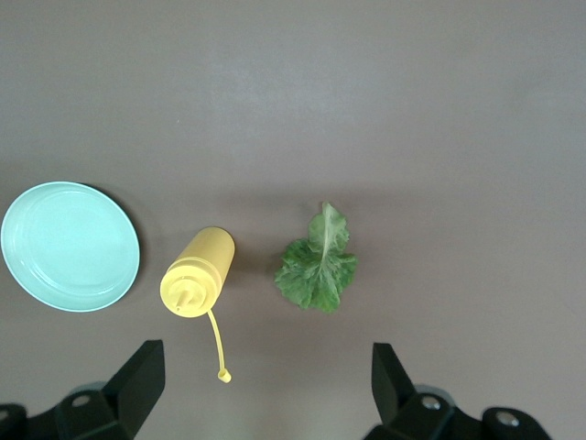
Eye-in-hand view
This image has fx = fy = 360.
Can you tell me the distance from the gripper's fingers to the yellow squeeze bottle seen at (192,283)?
~23.2 cm.
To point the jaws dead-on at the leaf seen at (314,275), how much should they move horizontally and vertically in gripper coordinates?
Right 4.3 cm / down 6.5 cm.
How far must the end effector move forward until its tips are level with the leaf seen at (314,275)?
~36.8 cm.
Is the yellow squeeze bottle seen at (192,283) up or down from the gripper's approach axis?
Down.
